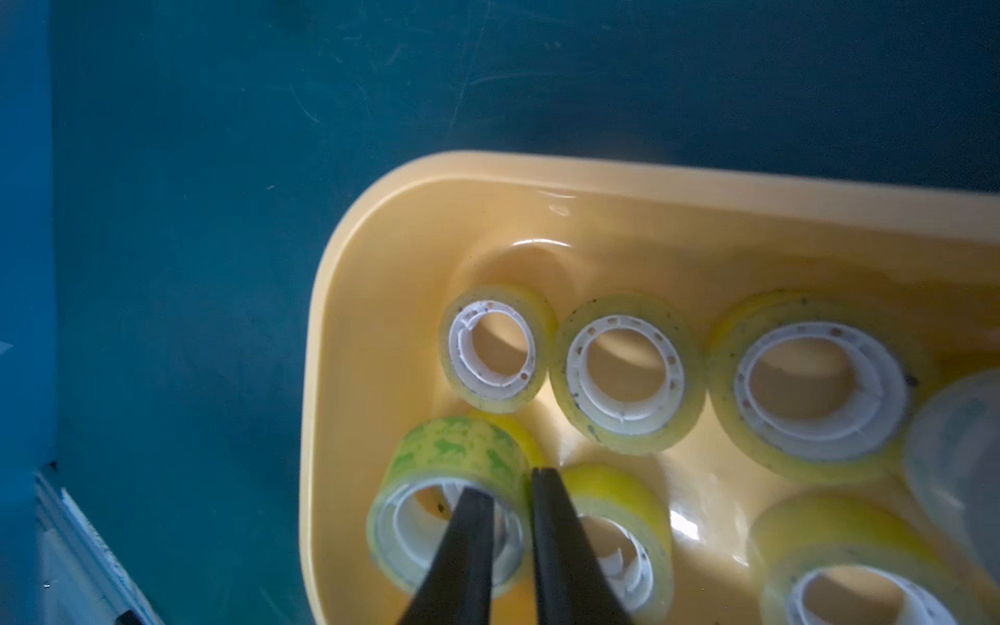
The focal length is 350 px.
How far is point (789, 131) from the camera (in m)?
0.103
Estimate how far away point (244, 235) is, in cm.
21.1
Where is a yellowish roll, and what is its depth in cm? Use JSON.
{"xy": [817, 532], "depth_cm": 10.1}
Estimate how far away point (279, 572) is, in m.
0.235
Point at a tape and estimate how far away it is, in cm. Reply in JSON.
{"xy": [841, 448], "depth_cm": 9.1}
